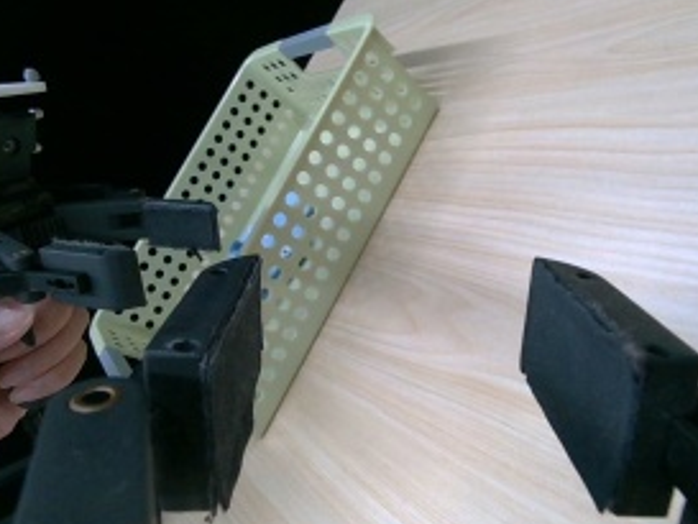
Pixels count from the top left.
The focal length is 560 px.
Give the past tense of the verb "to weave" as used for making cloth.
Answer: Wove.
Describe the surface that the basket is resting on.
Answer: It is resting on a light surface with a wood-grain pattern.
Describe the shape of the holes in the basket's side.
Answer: The holes are round.
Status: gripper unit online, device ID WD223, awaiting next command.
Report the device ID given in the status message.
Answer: The device ID is WD223.
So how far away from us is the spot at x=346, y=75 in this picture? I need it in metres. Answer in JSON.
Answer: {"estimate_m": 0.344}
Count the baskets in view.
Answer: There is one basket.
